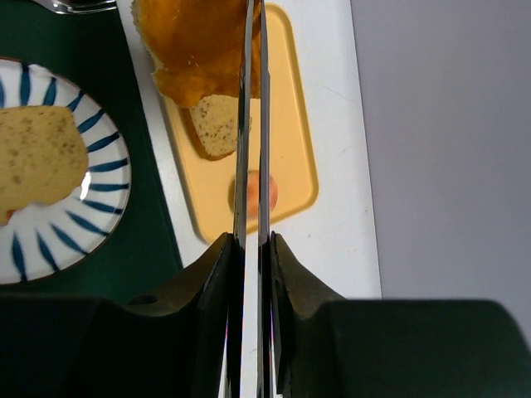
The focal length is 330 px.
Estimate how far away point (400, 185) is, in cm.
59.9
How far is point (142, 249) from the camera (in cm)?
36.5
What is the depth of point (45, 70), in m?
0.300
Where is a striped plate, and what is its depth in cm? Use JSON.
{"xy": [45, 240], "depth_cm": 31.4}
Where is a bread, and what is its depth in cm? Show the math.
Pixel: (43, 149)
Opposite edges: (43, 106), (43, 203)
Size in the image = 203 - 106 = 97 px
Actual size ≈ 8.7 cm
Depth = focal length * actual size / size in the image = 330 * 8.7 / 97 = 29.6 cm
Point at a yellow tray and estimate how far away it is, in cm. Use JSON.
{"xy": [209, 178], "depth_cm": 42.9}
